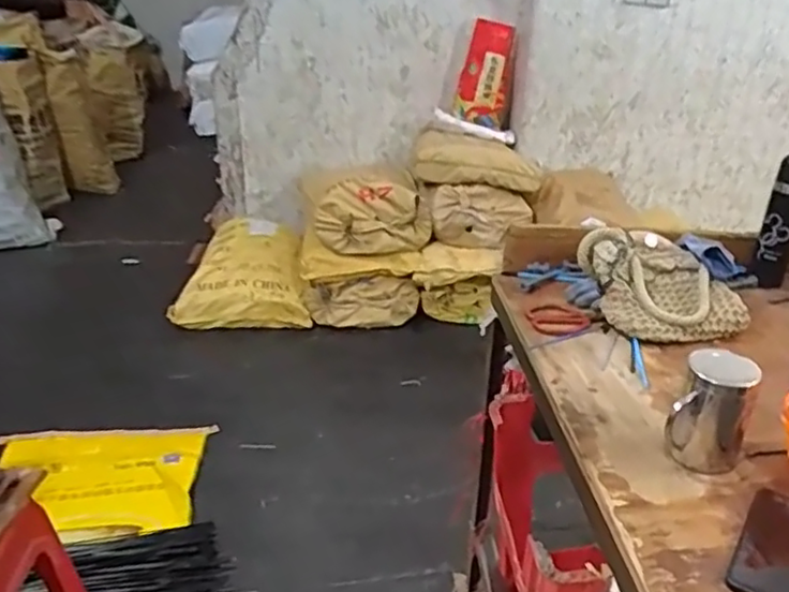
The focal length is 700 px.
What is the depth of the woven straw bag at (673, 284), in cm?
110.4
